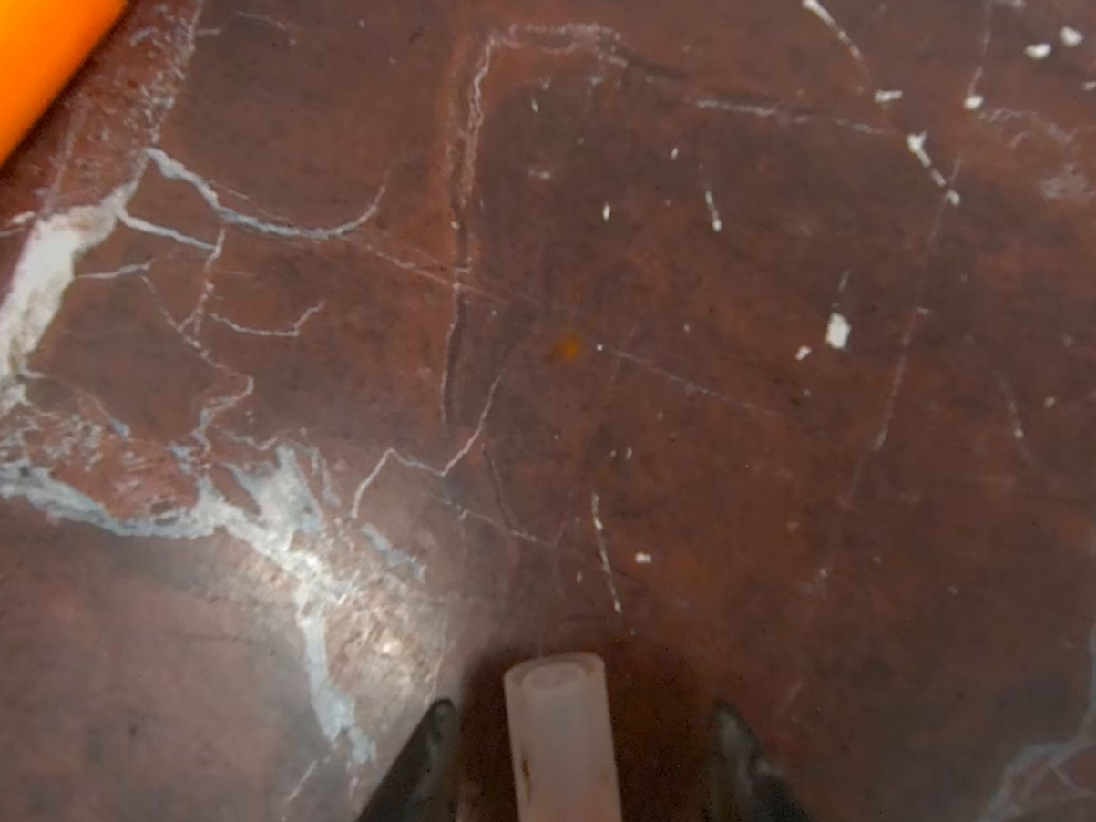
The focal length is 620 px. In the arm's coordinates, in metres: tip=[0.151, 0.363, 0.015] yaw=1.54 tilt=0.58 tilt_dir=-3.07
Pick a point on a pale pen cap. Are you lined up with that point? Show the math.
Pale pen cap: at (565, 773)
Where the gripper would land: (565, 730)
Gap right in the image ~ 0.000 m
Gap up in the image ~ -0.005 m
Image right, in the arm's axes = (cos(yaw), sin(yaw)) = (cos(1.54), sin(1.54)) = (0.031, 1.000)
Image up, in the arm's axes = (-sin(yaw), cos(yaw)) = (-1.000, 0.031)
Move = gap right * image right + gap up * image up = 0.000 * (0.031, 1.000) + (-0.005) * (-1.000, 0.031) = (0.005, 0.000) m
Goal = tip + move = (0.151, 0.363) + (0.005, 0.000) = (0.156, 0.363) m
Length of the move = sqrt(0.005**2 + 0.000**2) = 0.005 m
Lined up (within 0.02 m)? 0.005 < 0.02, so yes
